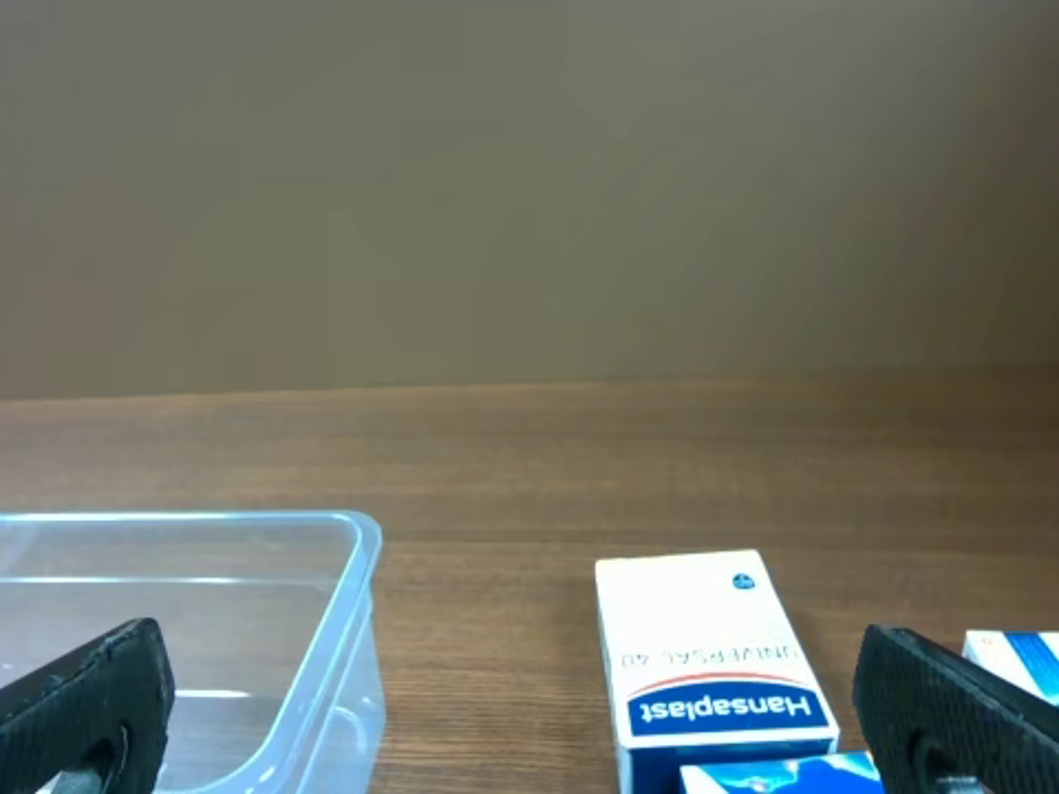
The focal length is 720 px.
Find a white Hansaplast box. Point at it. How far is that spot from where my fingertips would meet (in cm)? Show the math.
Where the fingertips would meet: at (530, 657), depth ≈ 9.5 cm
White Hansaplast box: at (718, 698), depth ≈ 27.3 cm
Ahead = object depth − fingertip depth = 27.3 − 9.5 = 17.8 cm
Right of the fingertips ≈ 7.2 cm
Down from the fingertips ≈ 8.2 cm
Total distance = √(ahead² + right² + down²) = √(17.8² + 7.2² + 8.2²) = 20.9 cm
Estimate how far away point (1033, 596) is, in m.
0.363
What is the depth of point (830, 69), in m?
0.515
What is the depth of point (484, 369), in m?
0.638
